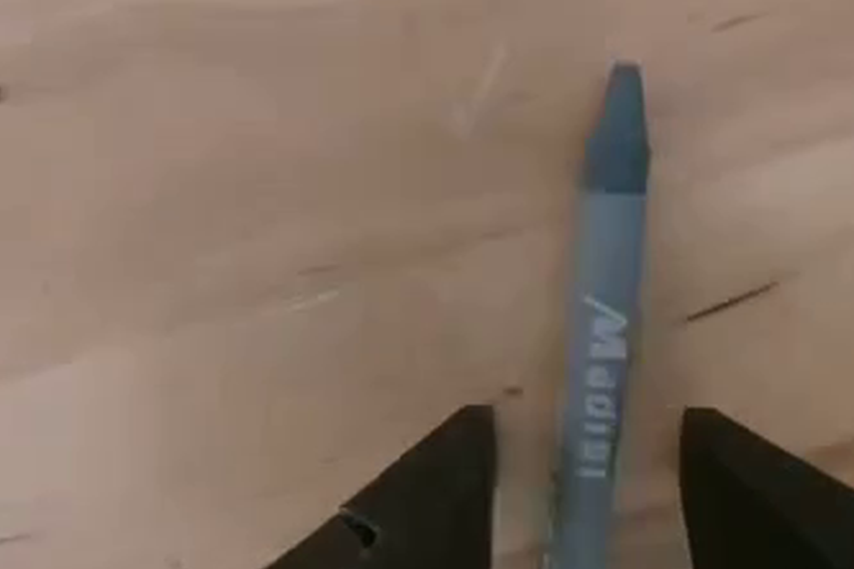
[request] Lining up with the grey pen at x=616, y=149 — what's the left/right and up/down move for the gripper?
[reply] right: 0.2 cm, then up: 3.7 cm
